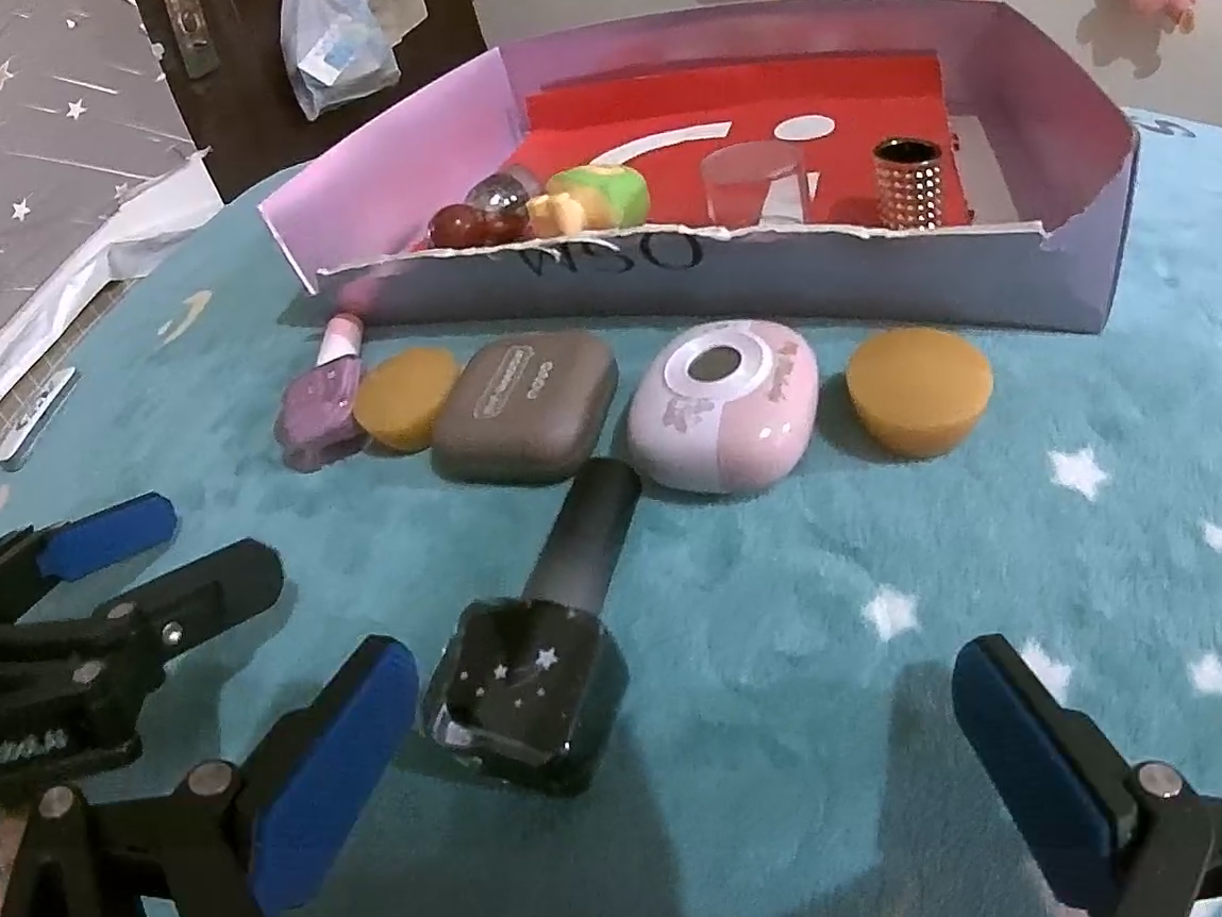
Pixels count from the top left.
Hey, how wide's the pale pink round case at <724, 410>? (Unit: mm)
~44mm

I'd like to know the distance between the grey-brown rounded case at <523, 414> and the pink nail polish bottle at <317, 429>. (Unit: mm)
~82mm

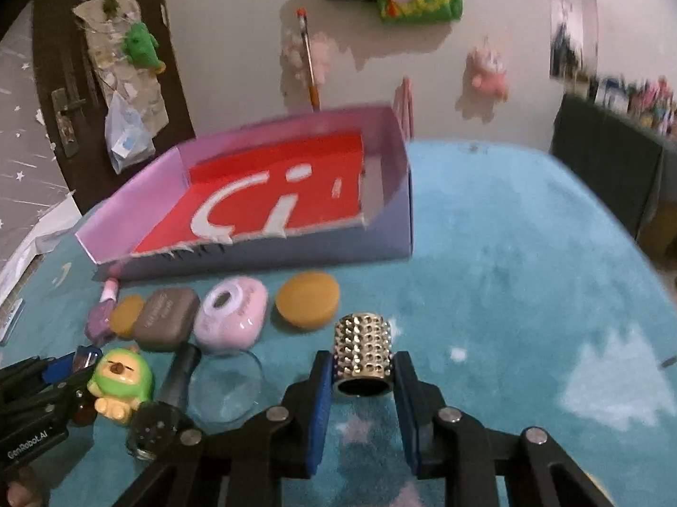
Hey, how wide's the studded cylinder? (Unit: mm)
~24mm

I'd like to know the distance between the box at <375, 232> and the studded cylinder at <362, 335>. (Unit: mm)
~75mm

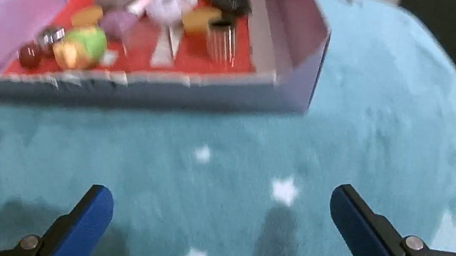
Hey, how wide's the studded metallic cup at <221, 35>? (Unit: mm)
~23mm

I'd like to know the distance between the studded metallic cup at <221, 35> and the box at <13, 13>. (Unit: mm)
~251mm

